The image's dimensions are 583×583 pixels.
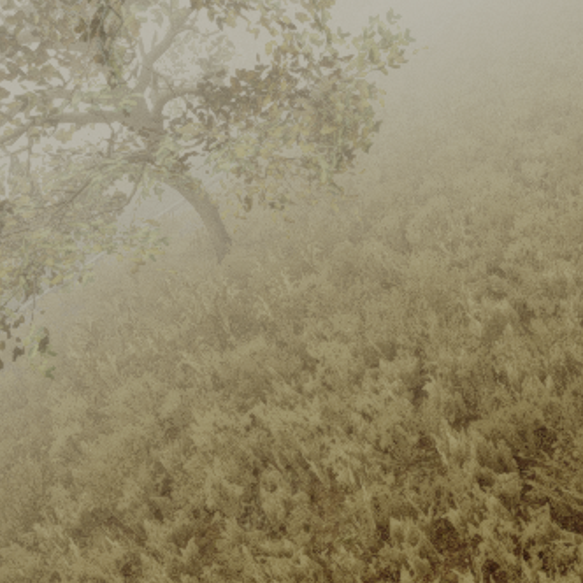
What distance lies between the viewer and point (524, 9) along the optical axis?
20.4m

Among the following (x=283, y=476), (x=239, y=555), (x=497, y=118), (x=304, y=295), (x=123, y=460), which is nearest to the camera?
(x=239, y=555)

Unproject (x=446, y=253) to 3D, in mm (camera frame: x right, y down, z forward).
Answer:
(1939, -483, 6952)

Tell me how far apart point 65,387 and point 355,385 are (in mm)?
5174

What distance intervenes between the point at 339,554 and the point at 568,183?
555 centimetres

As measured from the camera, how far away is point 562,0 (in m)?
19.1

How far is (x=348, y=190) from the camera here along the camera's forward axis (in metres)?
10.2

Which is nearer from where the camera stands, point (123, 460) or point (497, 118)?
point (123, 460)

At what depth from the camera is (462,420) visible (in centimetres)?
484

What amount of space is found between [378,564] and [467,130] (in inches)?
340

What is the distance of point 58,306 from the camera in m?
12.6

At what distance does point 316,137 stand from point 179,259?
5.17m

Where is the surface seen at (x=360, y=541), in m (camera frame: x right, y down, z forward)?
(0.52, 1.85, 4.23)

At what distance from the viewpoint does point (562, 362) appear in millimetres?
4492

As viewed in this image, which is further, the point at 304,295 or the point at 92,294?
the point at 92,294

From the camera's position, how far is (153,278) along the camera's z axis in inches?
406

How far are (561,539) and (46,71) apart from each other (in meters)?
6.96

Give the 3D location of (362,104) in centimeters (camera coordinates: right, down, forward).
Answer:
(86, -227, 671)

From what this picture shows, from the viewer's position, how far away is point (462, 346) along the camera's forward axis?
17.0 ft

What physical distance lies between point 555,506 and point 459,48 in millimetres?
19507

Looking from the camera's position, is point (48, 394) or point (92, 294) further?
point (92, 294)

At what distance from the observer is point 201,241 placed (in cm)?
1121

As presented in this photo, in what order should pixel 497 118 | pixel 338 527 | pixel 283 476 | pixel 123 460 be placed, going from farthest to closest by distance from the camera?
1. pixel 497 118
2. pixel 123 460
3. pixel 283 476
4. pixel 338 527
